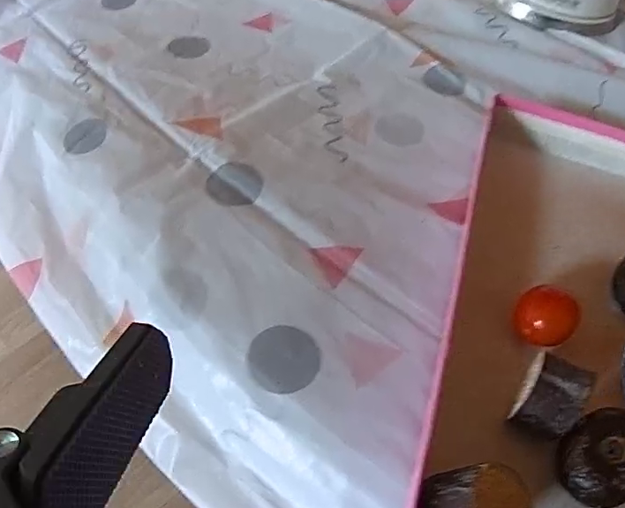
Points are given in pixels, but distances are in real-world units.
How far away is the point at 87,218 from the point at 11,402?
22.73 inches

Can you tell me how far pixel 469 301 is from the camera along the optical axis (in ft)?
0.801

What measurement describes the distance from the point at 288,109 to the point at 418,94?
3.51 inches

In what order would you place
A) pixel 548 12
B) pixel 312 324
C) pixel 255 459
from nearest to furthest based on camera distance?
pixel 255 459 → pixel 312 324 → pixel 548 12

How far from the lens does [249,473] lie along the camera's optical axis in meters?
0.215

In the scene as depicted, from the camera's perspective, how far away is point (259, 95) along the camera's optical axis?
1.091ft

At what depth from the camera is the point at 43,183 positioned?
28.4cm

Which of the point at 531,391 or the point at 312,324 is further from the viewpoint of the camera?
the point at 312,324

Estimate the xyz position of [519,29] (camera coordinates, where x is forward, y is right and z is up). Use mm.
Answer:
(395, 169, 183)

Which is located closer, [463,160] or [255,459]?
[255,459]

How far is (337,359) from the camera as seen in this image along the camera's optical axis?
0.746 ft

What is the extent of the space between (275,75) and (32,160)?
170mm

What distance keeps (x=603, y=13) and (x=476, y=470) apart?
0.439 meters

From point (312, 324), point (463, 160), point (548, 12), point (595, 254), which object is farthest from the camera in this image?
point (548, 12)

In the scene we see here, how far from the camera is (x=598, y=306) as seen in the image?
0.804 feet

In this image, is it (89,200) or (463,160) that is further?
(463,160)

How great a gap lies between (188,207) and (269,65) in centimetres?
13.8

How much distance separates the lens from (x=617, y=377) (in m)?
0.222

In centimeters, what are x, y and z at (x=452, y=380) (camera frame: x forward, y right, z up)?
(22.0, 5.7, -5.5)

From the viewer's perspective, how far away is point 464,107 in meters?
0.339

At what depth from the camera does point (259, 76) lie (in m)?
0.346

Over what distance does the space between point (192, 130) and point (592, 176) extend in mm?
245

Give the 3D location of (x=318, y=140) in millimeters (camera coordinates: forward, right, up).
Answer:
(311, 3, 66)
